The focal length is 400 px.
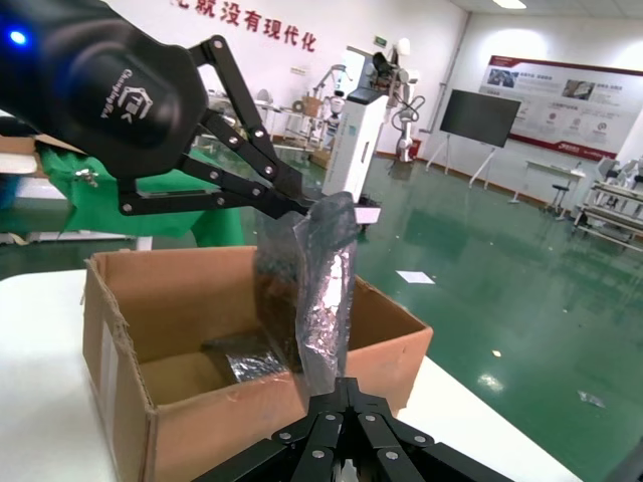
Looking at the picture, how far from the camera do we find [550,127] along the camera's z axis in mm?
5967

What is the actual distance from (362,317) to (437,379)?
8.19 inches

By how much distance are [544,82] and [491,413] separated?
681.4 cm

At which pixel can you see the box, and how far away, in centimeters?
(192, 412), 27.3 centimeters

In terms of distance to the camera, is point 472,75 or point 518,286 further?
point 472,75

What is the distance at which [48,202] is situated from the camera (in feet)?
8.395

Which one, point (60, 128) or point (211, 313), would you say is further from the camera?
point (211, 313)

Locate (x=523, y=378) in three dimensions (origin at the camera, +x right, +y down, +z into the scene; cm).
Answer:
(102.4, 68.8, 199.7)

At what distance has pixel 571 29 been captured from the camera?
224.89 inches

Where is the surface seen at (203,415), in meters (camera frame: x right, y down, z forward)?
(-0.086, 0.123, 0.281)

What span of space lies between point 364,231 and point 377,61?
142.6cm

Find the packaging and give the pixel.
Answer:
[306, 291]

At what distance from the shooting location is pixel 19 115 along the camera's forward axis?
0.192 meters

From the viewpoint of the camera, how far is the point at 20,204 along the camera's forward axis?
2.431m

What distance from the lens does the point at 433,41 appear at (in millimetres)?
6817

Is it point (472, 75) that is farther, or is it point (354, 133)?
point (472, 75)

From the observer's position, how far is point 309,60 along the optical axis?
6.153 meters

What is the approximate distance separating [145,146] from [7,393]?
0.400m

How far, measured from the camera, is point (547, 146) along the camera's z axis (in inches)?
236.48
